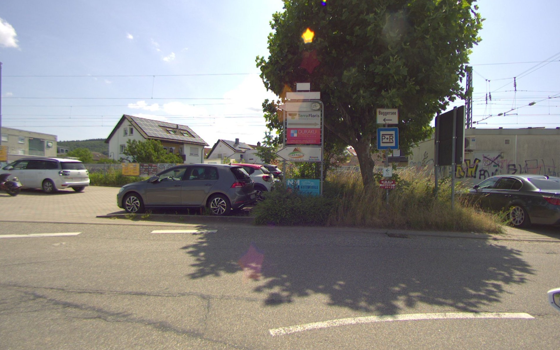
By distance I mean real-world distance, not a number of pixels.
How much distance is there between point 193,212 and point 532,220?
8957mm

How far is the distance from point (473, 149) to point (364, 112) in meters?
7.70

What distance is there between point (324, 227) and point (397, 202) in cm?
209

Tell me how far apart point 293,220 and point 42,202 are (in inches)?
377

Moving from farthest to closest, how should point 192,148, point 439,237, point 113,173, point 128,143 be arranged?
point 192,148 > point 128,143 > point 113,173 > point 439,237

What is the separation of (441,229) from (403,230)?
3.23 ft

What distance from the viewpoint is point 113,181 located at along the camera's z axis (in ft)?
63.0

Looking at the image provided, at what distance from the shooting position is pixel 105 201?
438 inches

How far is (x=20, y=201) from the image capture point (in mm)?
10657

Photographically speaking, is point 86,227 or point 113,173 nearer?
point 86,227

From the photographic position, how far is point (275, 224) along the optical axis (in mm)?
7922

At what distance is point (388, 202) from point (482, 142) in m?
8.79

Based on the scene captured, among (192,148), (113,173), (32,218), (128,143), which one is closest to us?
(32,218)

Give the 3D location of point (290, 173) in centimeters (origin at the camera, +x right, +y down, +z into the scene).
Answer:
(61, -8, 1668)

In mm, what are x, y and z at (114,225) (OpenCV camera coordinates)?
(-4030, 1193, 7058)

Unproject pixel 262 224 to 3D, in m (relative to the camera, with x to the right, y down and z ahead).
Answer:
(-0.46, 1.27, 7.61)

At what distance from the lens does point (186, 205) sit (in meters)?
8.08

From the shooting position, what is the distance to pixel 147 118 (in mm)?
51047

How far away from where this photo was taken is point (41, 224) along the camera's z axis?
7039 millimetres

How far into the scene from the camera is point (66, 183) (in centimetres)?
1391

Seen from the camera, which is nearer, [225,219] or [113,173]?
[225,219]

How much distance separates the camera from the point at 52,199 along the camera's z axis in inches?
445

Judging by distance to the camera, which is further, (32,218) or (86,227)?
(32,218)
